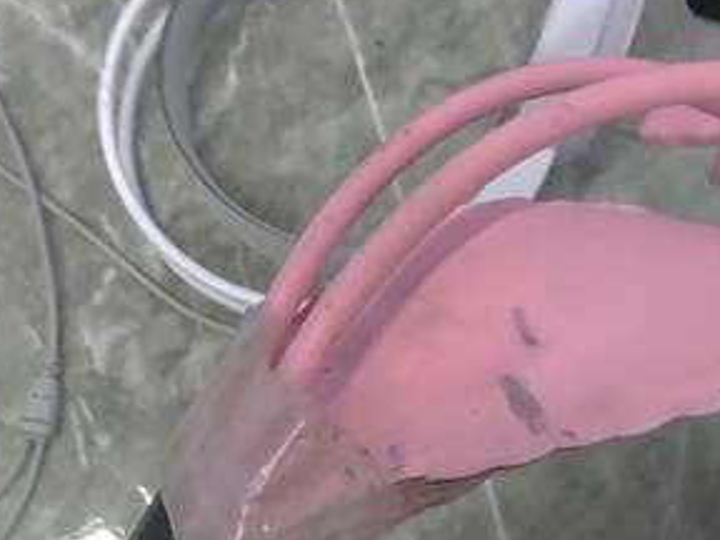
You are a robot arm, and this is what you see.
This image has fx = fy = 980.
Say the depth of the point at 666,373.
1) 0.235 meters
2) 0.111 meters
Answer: 2
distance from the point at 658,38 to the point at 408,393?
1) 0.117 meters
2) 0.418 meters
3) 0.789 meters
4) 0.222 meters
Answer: 2
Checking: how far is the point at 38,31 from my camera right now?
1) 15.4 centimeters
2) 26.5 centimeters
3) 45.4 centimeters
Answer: 3
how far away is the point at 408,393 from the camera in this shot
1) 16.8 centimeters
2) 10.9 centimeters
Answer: 2
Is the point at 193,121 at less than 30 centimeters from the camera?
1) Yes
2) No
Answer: 2
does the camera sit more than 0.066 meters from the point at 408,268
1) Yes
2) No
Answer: 1
